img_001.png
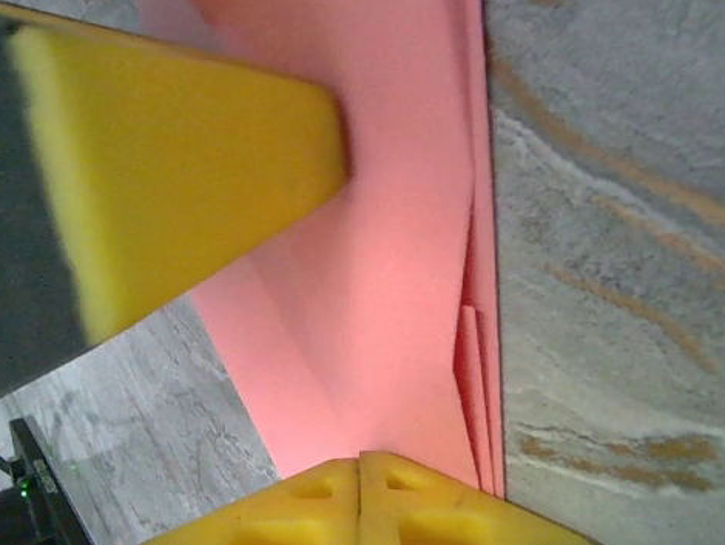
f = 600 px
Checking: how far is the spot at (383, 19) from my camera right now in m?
0.074 m
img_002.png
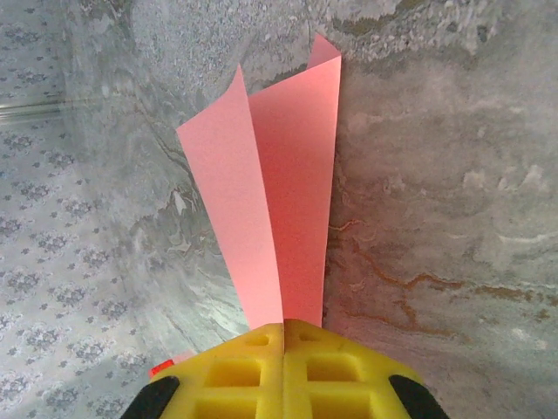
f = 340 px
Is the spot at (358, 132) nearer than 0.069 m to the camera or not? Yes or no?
no
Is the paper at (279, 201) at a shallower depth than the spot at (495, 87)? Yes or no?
no
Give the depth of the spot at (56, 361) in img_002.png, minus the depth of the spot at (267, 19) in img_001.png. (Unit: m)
0.532 m
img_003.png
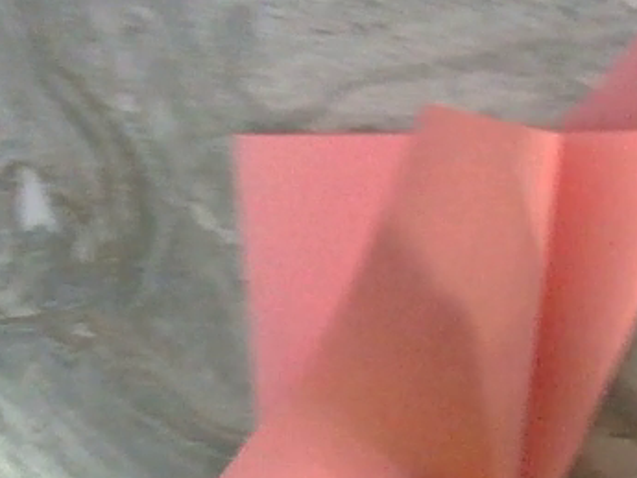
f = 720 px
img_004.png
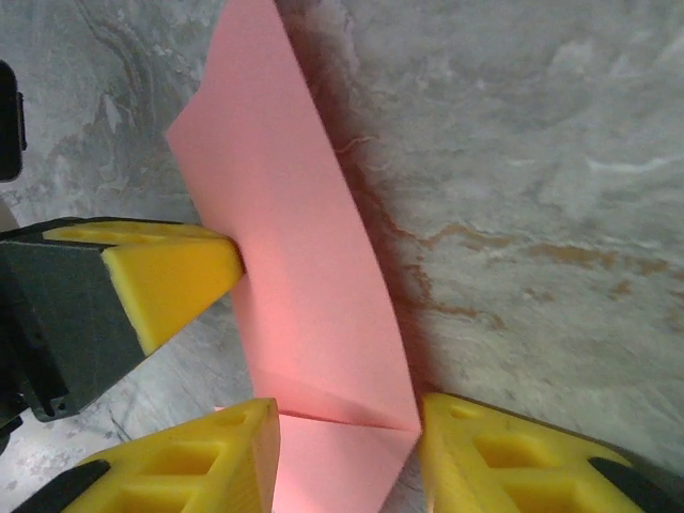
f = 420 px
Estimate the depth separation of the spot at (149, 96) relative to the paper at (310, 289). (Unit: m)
0.052 m
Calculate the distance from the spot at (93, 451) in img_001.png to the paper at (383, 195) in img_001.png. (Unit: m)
0.251 m
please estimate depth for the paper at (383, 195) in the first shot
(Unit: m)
0.081 m
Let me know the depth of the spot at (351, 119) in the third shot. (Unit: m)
0.111 m
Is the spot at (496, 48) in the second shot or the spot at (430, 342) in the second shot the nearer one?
the spot at (496, 48) in the second shot
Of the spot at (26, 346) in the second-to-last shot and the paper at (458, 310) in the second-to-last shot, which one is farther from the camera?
the spot at (26, 346) in the second-to-last shot
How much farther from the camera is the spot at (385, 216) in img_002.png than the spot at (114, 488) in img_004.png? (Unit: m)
0.045 m
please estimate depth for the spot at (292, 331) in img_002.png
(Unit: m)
0.084 m
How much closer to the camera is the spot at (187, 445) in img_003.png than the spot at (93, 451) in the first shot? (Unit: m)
0.113 m
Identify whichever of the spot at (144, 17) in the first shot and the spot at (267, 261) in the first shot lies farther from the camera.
the spot at (144, 17) in the first shot
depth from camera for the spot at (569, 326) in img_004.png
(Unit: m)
0.068 m
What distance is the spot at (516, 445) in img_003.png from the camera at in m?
0.091 m
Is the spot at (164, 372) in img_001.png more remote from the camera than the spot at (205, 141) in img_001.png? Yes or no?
yes
